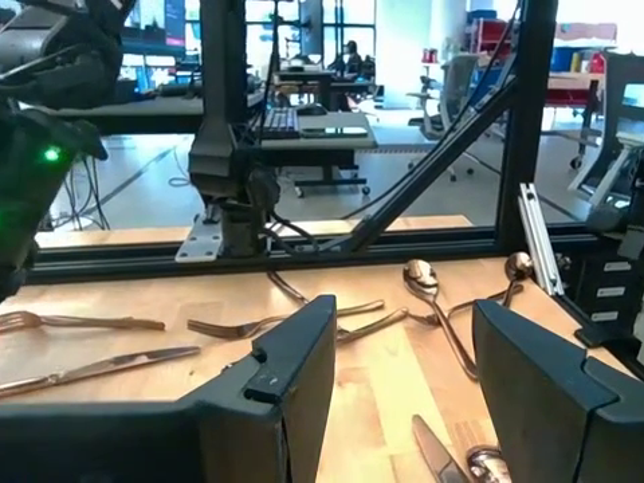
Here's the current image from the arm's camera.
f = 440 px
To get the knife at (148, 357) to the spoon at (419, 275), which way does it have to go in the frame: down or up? up
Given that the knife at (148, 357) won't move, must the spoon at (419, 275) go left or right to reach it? left
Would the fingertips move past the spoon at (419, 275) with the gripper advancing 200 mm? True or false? false
